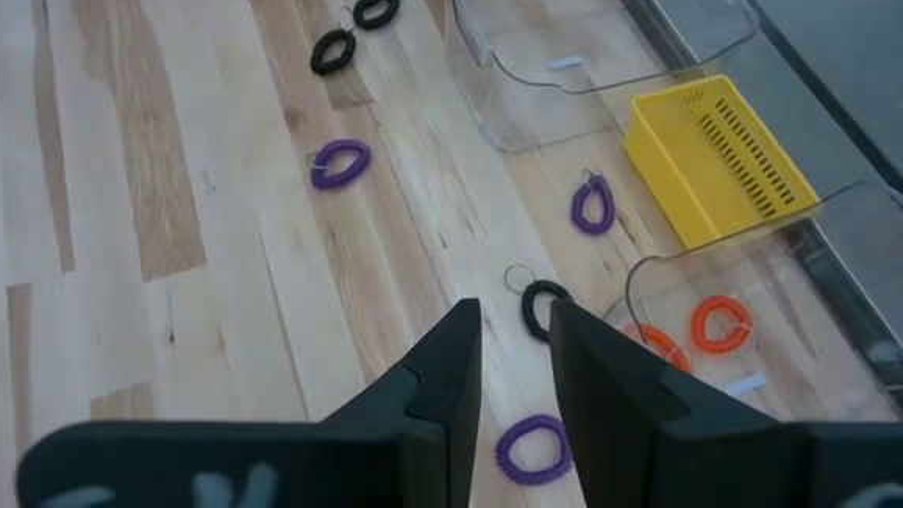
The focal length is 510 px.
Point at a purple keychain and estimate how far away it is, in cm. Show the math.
Position in the image: (325, 180)
Edges: (313, 164), (367, 164)
Apparent span = 367 - 313 = 54 px
Actual span ≈ 4.6 cm
Depth = focal length * actual span / apparent span = 510 * 4.6 / 54 = 43.4 cm
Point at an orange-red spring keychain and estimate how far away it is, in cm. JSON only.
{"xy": [720, 346], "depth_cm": 41.0}
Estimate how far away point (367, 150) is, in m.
0.45
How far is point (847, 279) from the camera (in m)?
0.45
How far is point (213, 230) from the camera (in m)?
0.40
